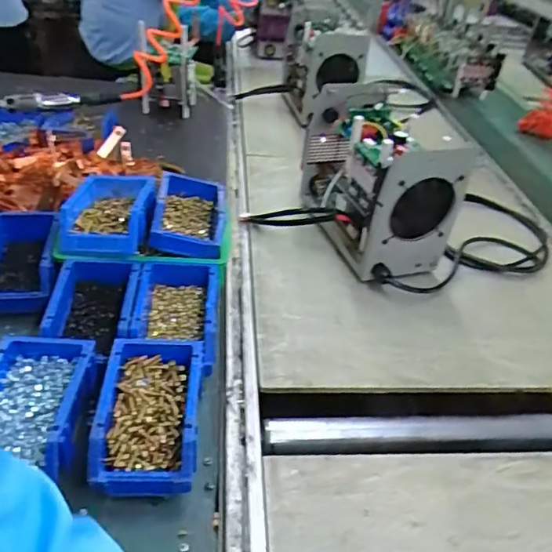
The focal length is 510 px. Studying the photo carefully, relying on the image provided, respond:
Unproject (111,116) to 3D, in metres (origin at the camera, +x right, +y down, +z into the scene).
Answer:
(-0.368, -0.358, 1.153)

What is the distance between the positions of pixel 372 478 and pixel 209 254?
36.1 centimetres

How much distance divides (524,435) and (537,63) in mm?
1805

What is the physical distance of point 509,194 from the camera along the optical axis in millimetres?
1180

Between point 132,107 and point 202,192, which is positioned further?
point 132,107

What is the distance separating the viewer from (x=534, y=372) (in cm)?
76.0

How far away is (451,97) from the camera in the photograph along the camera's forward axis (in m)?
1.627

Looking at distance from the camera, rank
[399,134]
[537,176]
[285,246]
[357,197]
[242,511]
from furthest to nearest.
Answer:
[537,176] > [285,246] > [357,197] > [399,134] > [242,511]

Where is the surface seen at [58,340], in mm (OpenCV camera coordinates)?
(-250, 74, 591)

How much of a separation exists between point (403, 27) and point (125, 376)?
6.138 ft

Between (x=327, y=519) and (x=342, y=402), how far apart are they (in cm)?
16.7

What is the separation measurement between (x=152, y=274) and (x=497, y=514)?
512mm

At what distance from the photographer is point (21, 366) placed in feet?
1.905

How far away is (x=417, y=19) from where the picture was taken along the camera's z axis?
6.147ft

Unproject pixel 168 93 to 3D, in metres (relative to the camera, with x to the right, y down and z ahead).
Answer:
(-0.273, -0.464, 1.309)

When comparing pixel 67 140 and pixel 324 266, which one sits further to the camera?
pixel 67 140

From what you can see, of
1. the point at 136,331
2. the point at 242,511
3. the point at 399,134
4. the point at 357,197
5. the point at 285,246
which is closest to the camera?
the point at 242,511

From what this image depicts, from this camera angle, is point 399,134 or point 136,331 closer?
point 136,331

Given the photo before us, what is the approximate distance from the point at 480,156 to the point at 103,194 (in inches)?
37.37

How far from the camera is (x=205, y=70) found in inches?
81.27

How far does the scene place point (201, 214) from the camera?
0.819 m

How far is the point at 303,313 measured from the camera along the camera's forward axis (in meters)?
0.795

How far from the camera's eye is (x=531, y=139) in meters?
1.525
